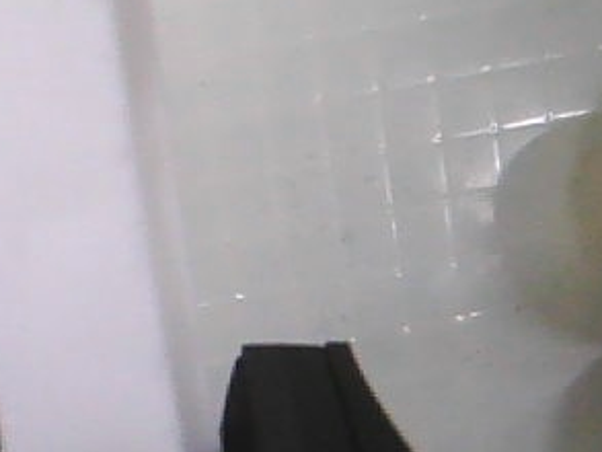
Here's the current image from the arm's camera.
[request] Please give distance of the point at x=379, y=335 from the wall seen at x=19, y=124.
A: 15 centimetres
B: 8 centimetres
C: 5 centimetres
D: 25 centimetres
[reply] D: 25 centimetres
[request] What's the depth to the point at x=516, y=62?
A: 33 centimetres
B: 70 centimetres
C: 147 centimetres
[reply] A: 33 centimetres
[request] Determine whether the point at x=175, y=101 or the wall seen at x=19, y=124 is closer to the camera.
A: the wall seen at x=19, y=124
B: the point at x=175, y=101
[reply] A: the wall seen at x=19, y=124
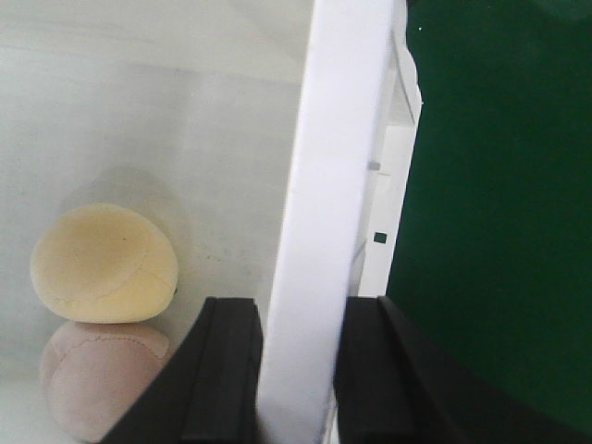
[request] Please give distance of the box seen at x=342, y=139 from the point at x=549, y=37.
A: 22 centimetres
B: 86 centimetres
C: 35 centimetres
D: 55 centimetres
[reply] C: 35 centimetres
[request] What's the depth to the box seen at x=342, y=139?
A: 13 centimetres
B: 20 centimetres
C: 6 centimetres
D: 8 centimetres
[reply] D: 8 centimetres
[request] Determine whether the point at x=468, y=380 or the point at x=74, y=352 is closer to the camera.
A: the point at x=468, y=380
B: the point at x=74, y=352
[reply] A: the point at x=468, y=380
